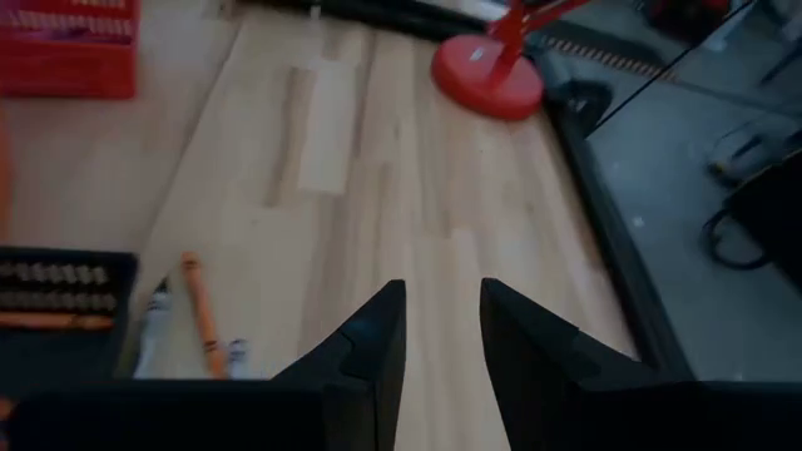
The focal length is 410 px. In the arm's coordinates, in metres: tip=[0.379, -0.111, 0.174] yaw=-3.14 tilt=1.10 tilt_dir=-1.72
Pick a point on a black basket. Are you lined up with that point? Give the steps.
Black basket: at (63, 306)
Going straight down, the gripper lands at: (338, 448)
Offset right in the picture ≈ -0.169 m
Offset up in the picture ≈ 0.058 m
Picture right, in the arm's axes = (cos(yaw), sin(yaw)) = (cos(-3.14), sin(-3.14)) = (-1.000, -0.002)
Picture up, in the arm's axes = (-sin(yaw), cos(yaw)) = (0.002, -1.000)
Move = offset right · picture right + offset up · picture up = -0.169 · (-1.000, -0.002) + 0.058 · (0.002, -1.000) = (0.169, -0.058) m
Goal = tip + move = (0.379, -0.111) + (0.169, -0.058) = (0.548, -0.169) m
Length of the move = √(0.169² + (-0.058)²) = 0.179 m
Lined up (within 0.02 m)? 0.179 ≥ 0.02, so no
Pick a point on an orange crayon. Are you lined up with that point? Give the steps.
Orange crayon: at (201, 312)
Going straight down, the gripper lands at: (338, 448)
Offset right in the picture ≈ -0.097 m
Offset up in the picture ≈ 0.069 m
Picture right, in the arm's axes = (cos(yaw), sin(yaw)) = (cos(-3.14), sin(-3.14)) = (-1.000, -0.002)
Picture up, in the arm's axes = (-sin(yaw), cos(yaw)) = (0.002, -1.000)
Move = offset right · picture right + offset up · picture up = -0.097 · (-1.000, -0.002) + 0.069 · (0.002, -1.000) = (0.097, -0.069) m
Goal = tip + move = (0.379, -0.111) + (0.097, -0.069) = (0.476, -0.180) m
Length of the move = √(0.097² + (-0.069)²) = 0.119 m
Lined up (within 0.02 m)? 0.119 ≥ 0.02, so no
